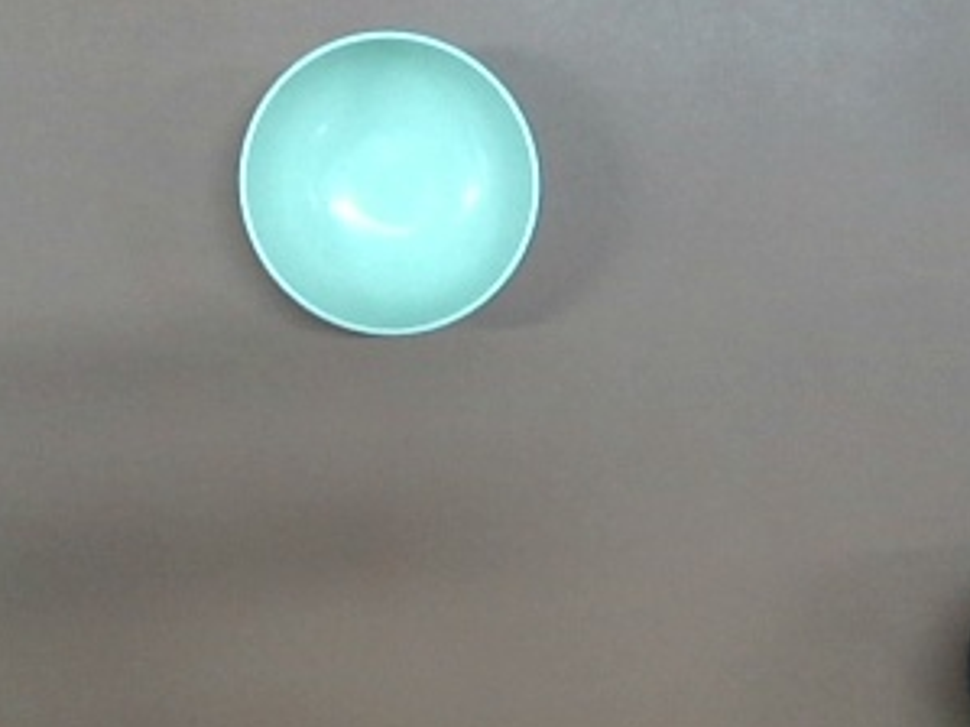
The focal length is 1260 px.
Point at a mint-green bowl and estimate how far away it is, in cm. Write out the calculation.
Location: (390, 154)
Edge pixels: (241, 183), (540, 183)
Span in the image = 540 − 241 = 299 px
Actual span ≈ 13.7 cm
Depth = focal length × actual span / span in the image = 1260 × 13.7 / 299 = 57.7 cm
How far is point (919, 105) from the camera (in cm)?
60.1
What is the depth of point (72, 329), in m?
0.64
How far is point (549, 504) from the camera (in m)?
0.65
